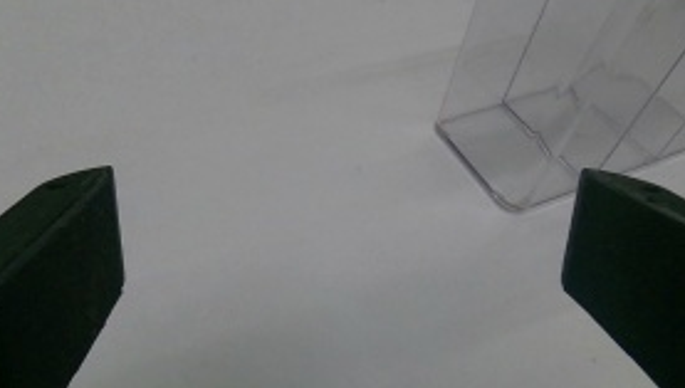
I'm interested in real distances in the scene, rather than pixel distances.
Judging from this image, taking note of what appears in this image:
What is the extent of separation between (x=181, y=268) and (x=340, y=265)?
58 millimetres

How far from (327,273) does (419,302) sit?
0.04 meters

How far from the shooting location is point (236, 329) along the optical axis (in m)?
0.18

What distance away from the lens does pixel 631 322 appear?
0.09 metres

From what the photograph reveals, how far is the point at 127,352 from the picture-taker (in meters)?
0.17

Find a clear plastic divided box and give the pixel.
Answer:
[629, 55]

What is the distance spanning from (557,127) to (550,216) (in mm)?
48

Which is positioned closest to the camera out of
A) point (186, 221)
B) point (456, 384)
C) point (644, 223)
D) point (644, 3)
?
point (644, 223)

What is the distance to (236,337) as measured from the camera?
17.9 cm

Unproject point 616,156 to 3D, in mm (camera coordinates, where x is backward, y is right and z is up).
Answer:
(-232, 115, 16)

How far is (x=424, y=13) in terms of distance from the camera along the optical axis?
0.32 m

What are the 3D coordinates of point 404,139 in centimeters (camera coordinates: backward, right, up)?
(-25.0, 2.8, 2.5)

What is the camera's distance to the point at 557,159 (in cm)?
21.1

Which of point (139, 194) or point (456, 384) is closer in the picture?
point (456, 384)

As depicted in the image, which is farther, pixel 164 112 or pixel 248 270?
pixel 164 112

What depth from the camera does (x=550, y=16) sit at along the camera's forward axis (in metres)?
0.18

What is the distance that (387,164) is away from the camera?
239 mm

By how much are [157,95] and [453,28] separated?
17.3cm
